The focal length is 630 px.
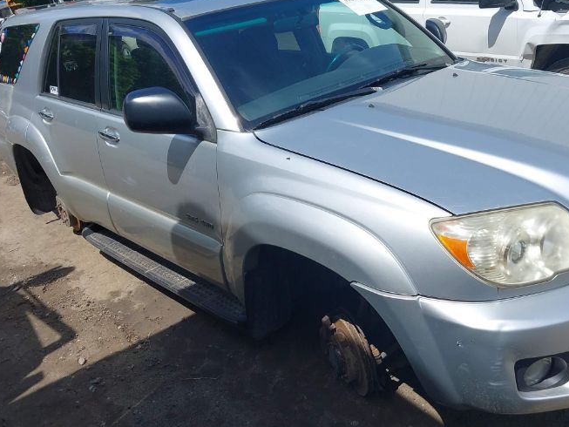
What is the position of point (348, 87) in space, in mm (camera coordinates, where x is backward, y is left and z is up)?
(-3192, -327, 646)

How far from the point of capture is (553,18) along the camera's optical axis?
18.0 ft

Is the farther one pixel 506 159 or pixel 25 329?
pixel 25 329

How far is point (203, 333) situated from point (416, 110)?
6.06ft

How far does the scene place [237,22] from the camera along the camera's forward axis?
3.27 meters

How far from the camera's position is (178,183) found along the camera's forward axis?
127 inches

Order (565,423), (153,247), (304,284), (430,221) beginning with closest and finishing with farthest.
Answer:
1. (430,221)
2. (565,423)
3. (304,284)
4. (153,247)

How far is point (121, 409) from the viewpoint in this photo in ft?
10.7

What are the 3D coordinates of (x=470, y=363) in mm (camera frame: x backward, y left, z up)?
(-2155, -644, -519)

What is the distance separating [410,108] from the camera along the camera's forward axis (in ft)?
9.36

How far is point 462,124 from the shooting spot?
2.62 m

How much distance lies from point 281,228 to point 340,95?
0.88 m

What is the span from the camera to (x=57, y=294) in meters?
4.62

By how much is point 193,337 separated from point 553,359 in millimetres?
2136

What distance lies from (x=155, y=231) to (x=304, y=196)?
4.48 ft

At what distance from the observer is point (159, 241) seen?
3609mm

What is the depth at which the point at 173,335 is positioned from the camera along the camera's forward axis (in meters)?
3.80

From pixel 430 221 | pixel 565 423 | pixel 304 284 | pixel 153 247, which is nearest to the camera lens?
pixel 430 221

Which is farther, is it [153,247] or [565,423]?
[153,247]

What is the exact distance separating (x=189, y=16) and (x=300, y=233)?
1423 mm

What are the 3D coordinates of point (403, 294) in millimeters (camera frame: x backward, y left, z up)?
(-2206, -421, -287)

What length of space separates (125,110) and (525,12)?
438 centimetres

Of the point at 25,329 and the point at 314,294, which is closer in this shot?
the point at 314,294
